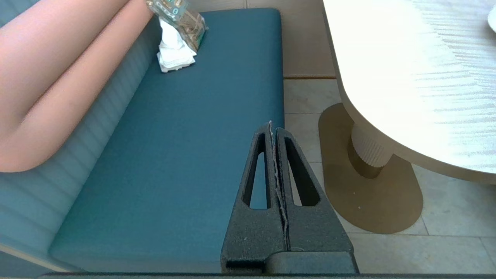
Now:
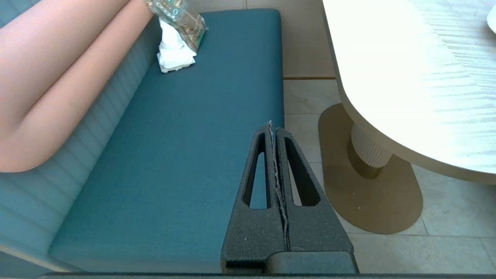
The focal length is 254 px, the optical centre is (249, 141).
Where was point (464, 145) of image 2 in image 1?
[464, 144]
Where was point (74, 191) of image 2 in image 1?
[75, 191]
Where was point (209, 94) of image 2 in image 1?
[209, 94]
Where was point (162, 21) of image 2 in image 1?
[162, 20]
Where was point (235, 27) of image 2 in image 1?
[235, 26]
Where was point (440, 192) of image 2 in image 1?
[441, 191]
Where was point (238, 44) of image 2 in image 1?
[238, 43]
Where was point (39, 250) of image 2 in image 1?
[39, 250]
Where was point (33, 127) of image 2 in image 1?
[33, 127]
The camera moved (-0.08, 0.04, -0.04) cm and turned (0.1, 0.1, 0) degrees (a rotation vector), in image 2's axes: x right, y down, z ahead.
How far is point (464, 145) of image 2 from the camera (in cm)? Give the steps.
Same point in image 1: (464, 144)
Lens distortion: small
Without the rotation = (464, 144) rotated by (-0.1, -0.1, 0) degrees = (463, 144)
Shift in x = 463 - 464 = -1 px, too small to triangulate
Depth by eye: about 30.6 cm
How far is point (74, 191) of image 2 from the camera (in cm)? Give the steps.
Same point in image 1: (75, 191)
Lens distortion: small
Without the rotation = (75, 191) rotated by (-0.1, -0.1, 0) degrees = (74, 192)
Shift in y = 192 - 191 = 1 px, too small to triangulate
Depth by eye: about 67.4 cm
